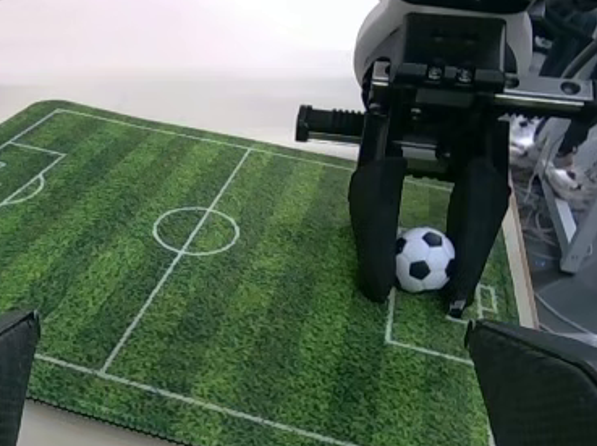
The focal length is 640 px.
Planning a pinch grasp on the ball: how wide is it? 0.019 m
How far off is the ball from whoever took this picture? 0.214 m
